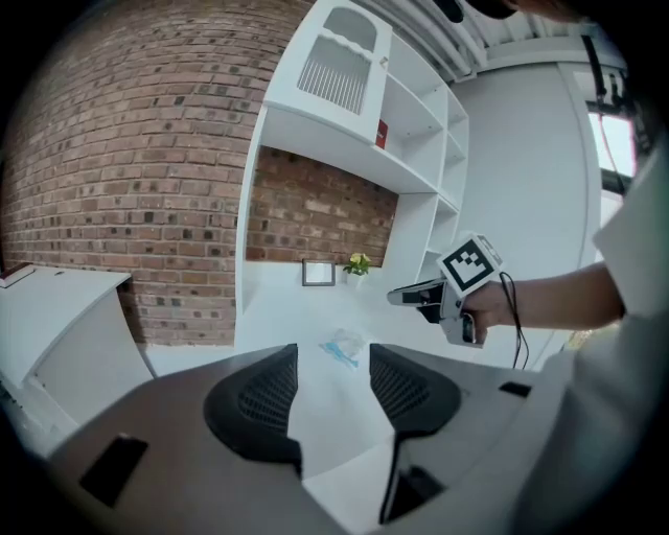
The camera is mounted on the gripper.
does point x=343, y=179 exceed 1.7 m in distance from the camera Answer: Nope.
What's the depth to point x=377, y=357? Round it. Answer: I'd estimate 9 cm.
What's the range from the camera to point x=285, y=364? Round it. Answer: Point x=285, y=364 sits about 8 cm away.
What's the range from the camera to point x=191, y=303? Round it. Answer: Its depth is about 55 cm.
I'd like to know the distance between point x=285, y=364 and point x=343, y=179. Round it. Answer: Roughly 78 cm in a straight line.
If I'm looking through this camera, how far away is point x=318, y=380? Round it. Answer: Somewhere near 25 cm.
